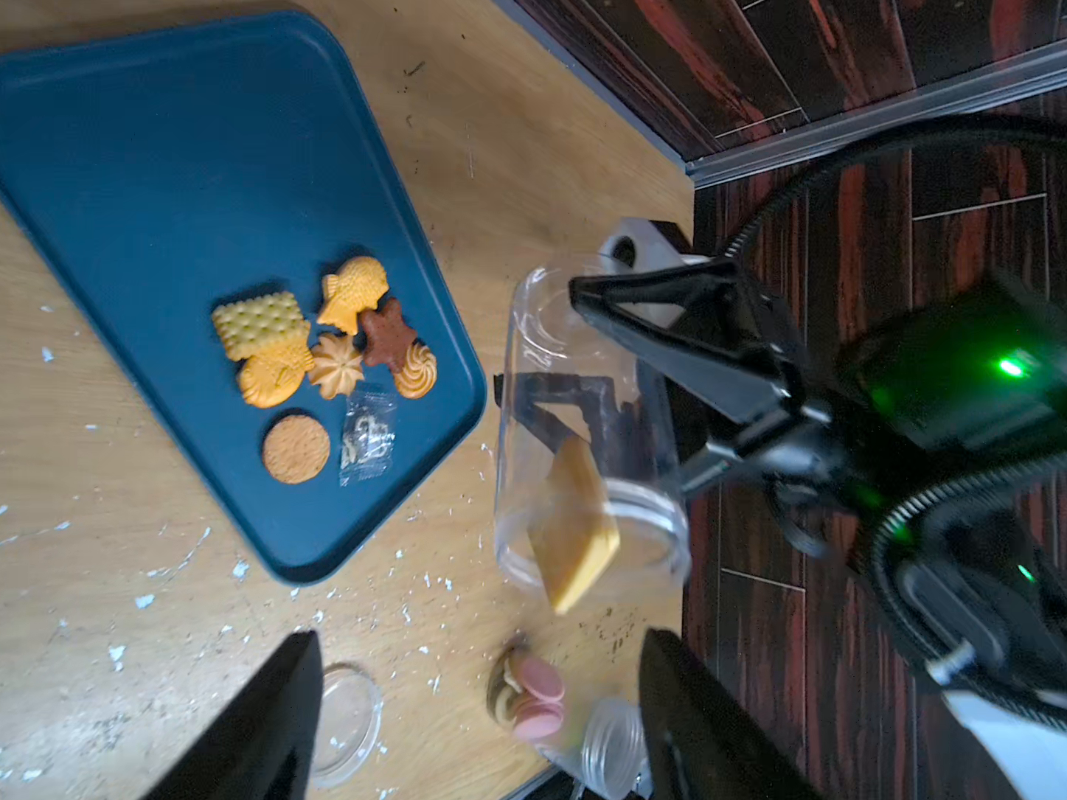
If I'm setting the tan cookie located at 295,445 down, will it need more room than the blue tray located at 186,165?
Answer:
No
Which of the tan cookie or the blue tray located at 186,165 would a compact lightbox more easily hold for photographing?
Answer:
The tan cookie
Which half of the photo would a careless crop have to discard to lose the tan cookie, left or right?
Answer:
Left
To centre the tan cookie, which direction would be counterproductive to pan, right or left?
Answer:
Right
